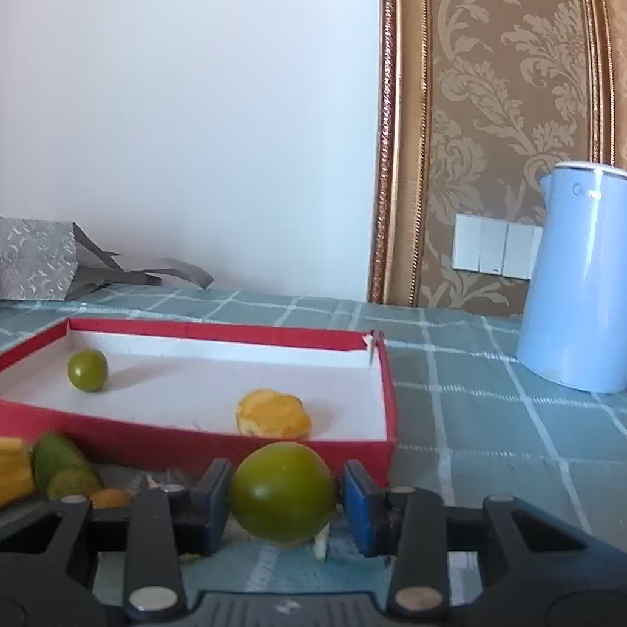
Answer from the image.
To make the blue kettle as far from the camera as the green round fruit at (281, 490), which way would the blue kettle need to move, toward the camera or away from the camera?
Answer:
toward the camera
In a horizontally mirrored copy of this shot, the blue kettle sits on which side of the green round fruit at (281, 490), right or left?
Answer:
left
If the camera rolled a full turn around its lens axis, which side of the image would the blue kettle be on, right or left?
Answer:
right
If a fog effect that thickens with distance were added to this image, which of the blue kettle or the green round fruit at (281, 490) would look more washed out?
Answer:
the blue kettle
After mirroring the image top-to-bottom, which would appear higher, the blue kettle or the green round fruit at (281, 490)?
Answer:
the green round fruit
